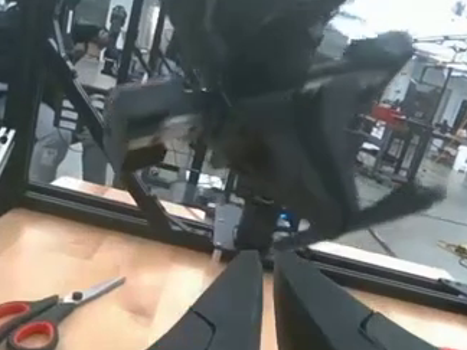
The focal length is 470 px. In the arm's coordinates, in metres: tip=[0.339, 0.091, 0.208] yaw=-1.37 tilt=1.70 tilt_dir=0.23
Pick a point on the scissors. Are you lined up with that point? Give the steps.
Scissors: pixel (33, 317)
Where the gripper would land if it went straight down: below the image
Offset right in the image ≈ -0.138 m
Offset up in the image ≈ 0.276 m
Image right, in the arm's axes = (cos(yaw), sin(yaw)) = (cos(-1.37), sin(-1.37)) = (0.199, -0.980)
Image up, in the arm's axes = (-sin(yaw), cos(yaw)) = (0.980, 0.199)
Move = offset right × image right + offset up × image up = -0.138 × (0.199, -0.980) + 0.276 × (0.980, 0.199) = (0.243, 0.190) m
Target = tip + move = (0.339, 0.091) + (0.243, 0.190) = (0.582, 0.281) m
Length of the move = √(0.243² + 0.190²) = 0.308 m
Lined up (within 0.02 m)? 0.308 ≥ 0.02, so no
